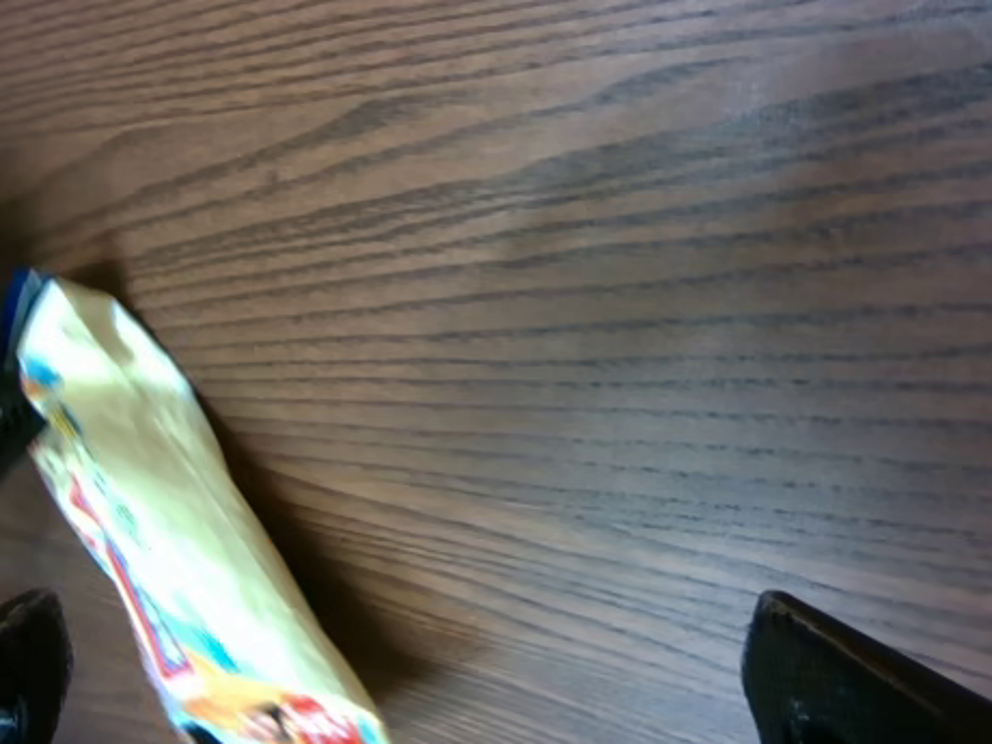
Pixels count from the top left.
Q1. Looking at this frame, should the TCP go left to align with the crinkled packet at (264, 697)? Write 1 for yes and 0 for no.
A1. 1

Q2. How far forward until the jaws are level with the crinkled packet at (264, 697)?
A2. 10.4 cm along the approach axis.

